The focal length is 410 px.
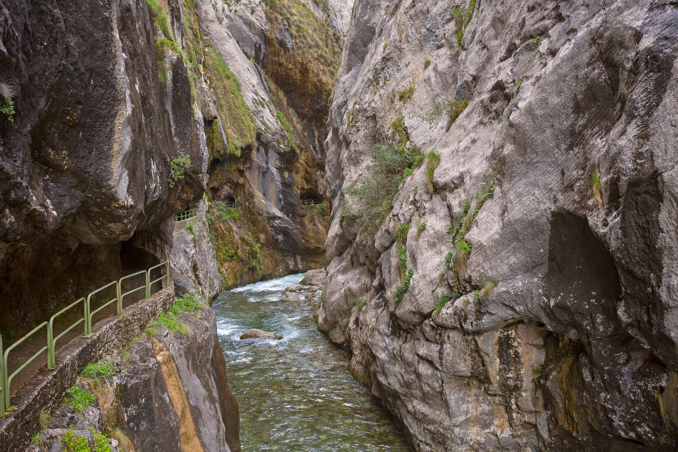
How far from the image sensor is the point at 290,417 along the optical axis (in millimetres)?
10469

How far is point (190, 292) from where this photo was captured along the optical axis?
1114 cm

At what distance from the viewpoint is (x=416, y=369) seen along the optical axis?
9.15 meters

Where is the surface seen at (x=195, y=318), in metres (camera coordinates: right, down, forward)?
(-3.28, 2.11, 9.44)

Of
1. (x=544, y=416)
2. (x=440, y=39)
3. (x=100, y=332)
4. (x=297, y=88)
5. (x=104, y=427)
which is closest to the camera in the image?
(x=104, y=427)

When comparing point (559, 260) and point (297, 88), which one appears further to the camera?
point (297, 88)

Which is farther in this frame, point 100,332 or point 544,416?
point 544,416

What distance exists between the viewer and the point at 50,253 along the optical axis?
8.53 metres

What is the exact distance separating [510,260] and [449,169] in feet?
10.5

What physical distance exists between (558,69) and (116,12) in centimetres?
758

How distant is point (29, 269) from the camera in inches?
314

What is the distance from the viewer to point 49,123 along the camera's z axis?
598 centimetres

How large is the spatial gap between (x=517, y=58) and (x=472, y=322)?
18.9ft

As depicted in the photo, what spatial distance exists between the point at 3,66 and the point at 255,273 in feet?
82.1

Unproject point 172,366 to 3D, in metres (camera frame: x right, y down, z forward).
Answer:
(-2.88, 2.43, 7.15)

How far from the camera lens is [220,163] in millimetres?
29906

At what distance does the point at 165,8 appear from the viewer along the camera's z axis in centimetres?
1648

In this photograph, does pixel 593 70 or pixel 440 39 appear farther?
pixel 440 39

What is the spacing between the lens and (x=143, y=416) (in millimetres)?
5973

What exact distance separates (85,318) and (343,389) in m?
7.97

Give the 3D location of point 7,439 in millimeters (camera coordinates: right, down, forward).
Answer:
(-3037, 1963, 3793)

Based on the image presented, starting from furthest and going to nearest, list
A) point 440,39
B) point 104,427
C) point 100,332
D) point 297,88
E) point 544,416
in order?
point 297,88, point 440,39, point 544,416, point 100,332, point 104,427

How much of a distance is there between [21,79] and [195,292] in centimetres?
844
